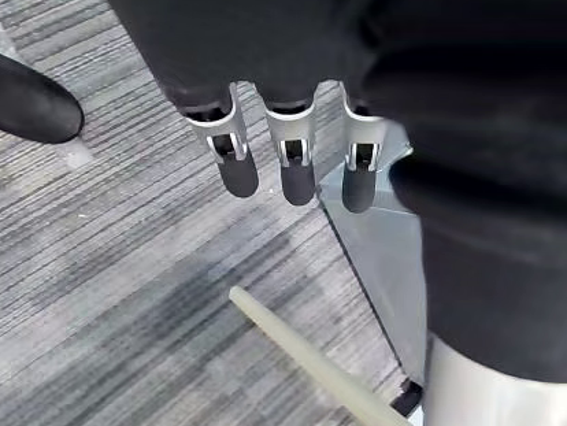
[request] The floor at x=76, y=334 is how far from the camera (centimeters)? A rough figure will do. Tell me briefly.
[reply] The floor at x=76, y=334 appears at a camera distance of 53 cm.
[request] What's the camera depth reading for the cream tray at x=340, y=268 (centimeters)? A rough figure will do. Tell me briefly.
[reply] This photo doesn't show any cream tray.
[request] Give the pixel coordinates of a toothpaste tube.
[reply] I'd need a view that shows the toothpaste tube, and this one doesn't.
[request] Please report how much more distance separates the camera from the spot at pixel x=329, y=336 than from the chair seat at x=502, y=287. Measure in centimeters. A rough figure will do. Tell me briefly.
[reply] There isn't a chair seat in this view.
